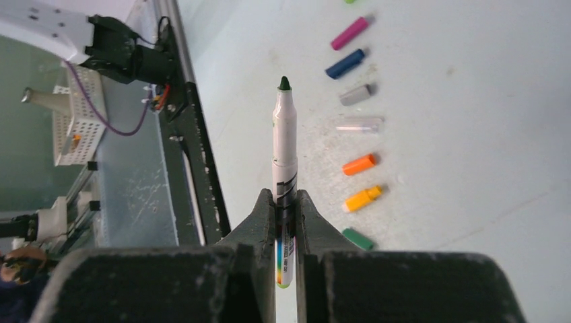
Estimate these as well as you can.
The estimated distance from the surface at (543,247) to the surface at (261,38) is 366 millimetres.
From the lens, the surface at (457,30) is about 232 millimetres away.
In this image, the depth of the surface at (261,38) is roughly 393 millimetres.
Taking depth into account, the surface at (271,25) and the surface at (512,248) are 352 millimetres apart.
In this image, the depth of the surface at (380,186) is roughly 264 millimetres.
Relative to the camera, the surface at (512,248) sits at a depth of 199 millimetres.
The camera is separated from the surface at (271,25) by 383 millimetres.
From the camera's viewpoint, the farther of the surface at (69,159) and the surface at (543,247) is the surface at (69,159).
